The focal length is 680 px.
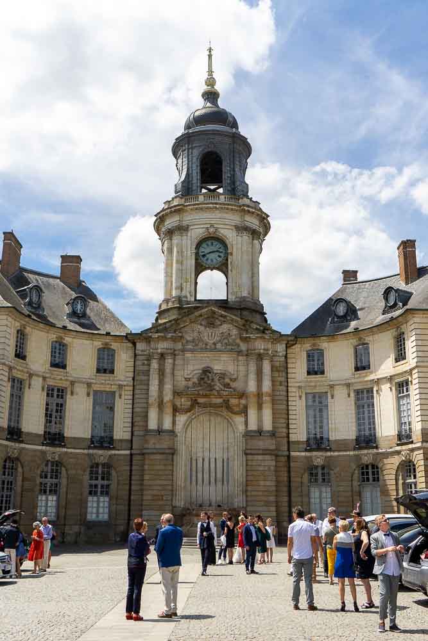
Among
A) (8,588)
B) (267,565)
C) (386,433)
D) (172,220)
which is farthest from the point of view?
(172,220)

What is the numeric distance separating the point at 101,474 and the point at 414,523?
19.0m

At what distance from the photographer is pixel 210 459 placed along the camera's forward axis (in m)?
34.0

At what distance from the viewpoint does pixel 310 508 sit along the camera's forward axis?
33.6m

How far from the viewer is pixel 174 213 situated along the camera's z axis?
38844 millimetres

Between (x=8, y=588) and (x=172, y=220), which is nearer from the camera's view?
(x=8, y=588)

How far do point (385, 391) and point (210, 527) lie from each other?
17.0 metres

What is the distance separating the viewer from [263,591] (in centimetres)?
1488

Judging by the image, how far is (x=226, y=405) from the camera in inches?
1344

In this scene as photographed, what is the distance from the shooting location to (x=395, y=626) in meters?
10.6

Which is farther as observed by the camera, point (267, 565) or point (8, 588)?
point (267, 565)

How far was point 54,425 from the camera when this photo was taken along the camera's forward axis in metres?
33.8

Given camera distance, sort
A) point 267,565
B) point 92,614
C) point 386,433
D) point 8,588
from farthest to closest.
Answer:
point 386,433, point 267,565, point 8,588, point 92,614

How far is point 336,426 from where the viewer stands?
34500 millimetres

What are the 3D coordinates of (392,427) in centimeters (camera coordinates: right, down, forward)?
(852, 513, 3256)

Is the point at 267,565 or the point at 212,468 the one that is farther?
the point at 212,468

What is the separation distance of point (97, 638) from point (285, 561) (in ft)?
47.4

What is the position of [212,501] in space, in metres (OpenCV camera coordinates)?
(-0.09, 8.90, 33.50)

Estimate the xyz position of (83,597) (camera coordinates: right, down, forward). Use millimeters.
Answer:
(-2664, 5648, 13883)

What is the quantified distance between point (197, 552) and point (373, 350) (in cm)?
1384

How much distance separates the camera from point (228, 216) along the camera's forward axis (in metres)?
38.6

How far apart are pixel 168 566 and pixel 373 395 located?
2378 cm

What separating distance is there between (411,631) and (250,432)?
905 inches
